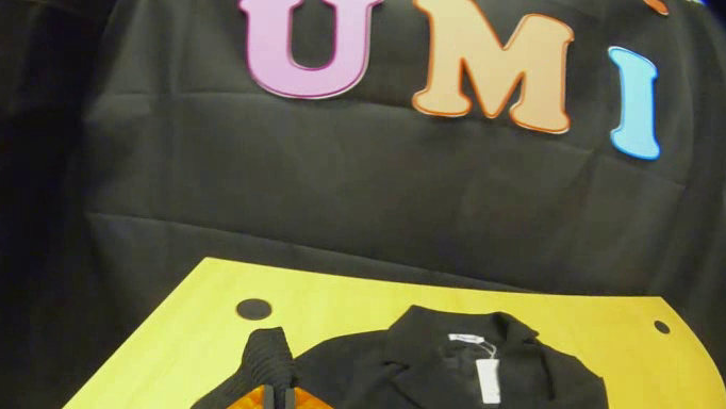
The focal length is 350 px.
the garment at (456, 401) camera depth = 28.2 cm
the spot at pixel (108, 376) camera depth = 23.3 cm
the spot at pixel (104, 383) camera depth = 22.2 cm
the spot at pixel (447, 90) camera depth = 59.8 cm
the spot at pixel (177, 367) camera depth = 27.9 cm
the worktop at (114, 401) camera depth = 20.6 cm
